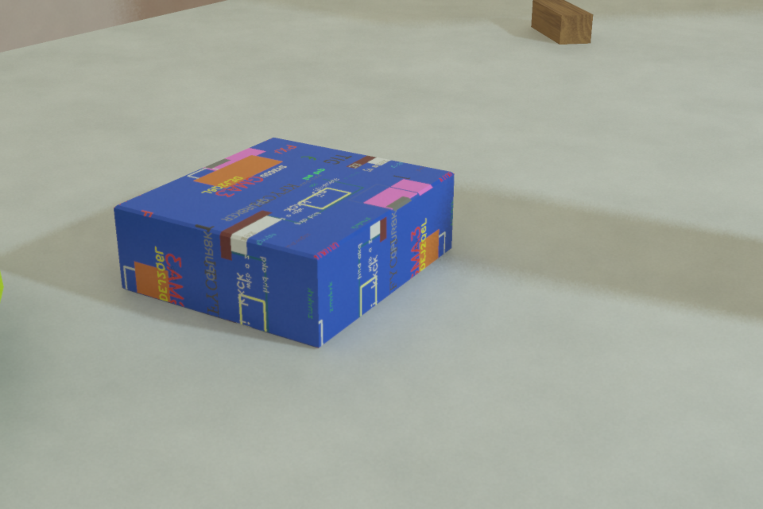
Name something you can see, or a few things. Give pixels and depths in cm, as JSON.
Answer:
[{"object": "box", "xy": [286, 236], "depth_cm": 27.4}]

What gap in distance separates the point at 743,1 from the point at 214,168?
21.92 inches

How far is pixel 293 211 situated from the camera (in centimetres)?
29.1

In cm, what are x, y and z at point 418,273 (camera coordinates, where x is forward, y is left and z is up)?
(31.7, -1.1, -0.6)

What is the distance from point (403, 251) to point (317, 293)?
46mm

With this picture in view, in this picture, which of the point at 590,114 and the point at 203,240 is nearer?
the point at 203,240

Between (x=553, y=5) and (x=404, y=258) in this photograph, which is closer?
(x=404, y=258)

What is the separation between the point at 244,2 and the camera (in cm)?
73.9

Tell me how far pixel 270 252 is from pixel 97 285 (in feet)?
0.227

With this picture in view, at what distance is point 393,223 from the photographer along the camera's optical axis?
29.4 centimetres

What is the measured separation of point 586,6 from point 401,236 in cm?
48.5

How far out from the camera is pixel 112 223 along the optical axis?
13.94 inches

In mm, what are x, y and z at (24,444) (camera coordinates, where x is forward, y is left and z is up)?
(232, 81, -43)

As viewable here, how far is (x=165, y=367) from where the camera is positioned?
0.868ft

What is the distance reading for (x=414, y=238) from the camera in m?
0.308

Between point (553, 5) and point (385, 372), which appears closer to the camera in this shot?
point (385, 372)

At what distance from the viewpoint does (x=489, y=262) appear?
326mm

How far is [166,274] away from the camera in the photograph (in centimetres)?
29.3
